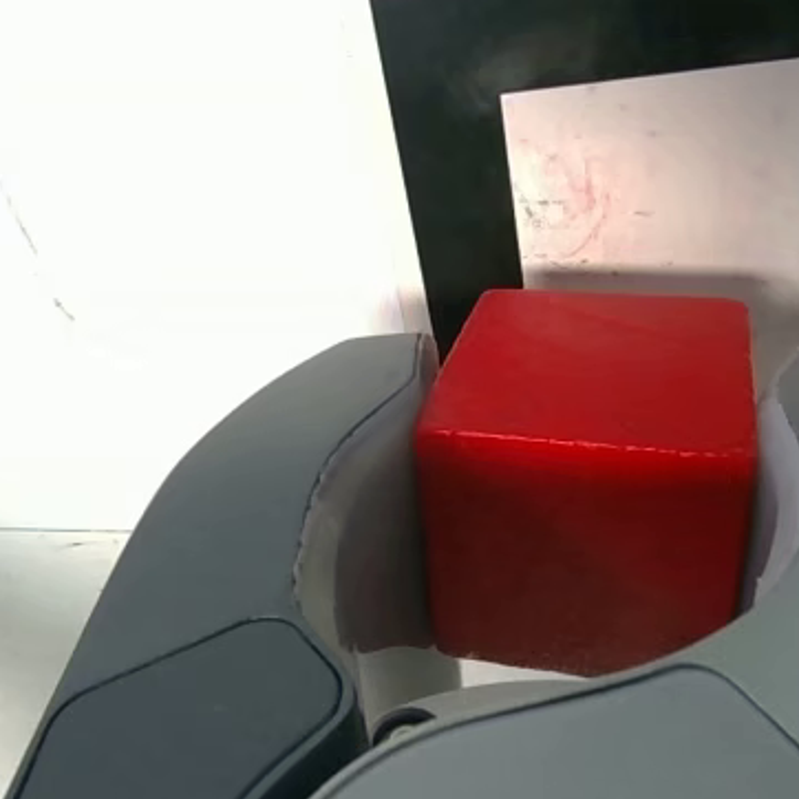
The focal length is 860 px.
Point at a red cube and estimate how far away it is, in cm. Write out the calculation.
Position in the image: (586, 471)
Edges: (418, 482), (755, 482)
Size in pixels = 755 − 418 = 337 px
Physical size ≈ 4.0 cm
Depth = focal length × physical size ÷ size in pixels = 860 × 4.0 ÷ 337 = 10.2 cm
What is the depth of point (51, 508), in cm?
21.2
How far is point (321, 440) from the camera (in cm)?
9.7
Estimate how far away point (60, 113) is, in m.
0.152
